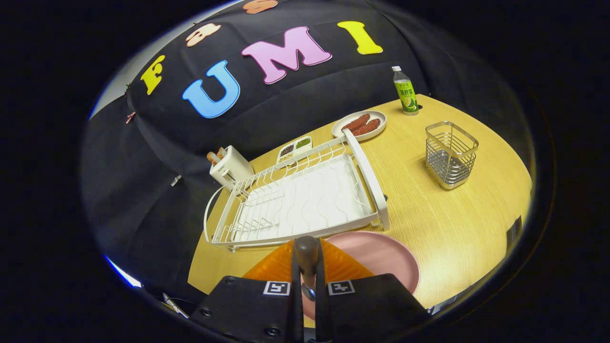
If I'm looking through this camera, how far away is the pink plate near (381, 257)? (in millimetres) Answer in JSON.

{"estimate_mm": 198}

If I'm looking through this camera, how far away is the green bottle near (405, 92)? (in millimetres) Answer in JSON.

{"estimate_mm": 357}

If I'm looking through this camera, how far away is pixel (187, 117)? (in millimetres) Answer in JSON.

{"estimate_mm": 606}

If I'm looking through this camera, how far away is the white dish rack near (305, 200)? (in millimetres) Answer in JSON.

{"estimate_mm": 380}

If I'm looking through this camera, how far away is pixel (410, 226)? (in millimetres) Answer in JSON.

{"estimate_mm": 217}

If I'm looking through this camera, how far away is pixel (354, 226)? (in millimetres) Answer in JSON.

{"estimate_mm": 241}

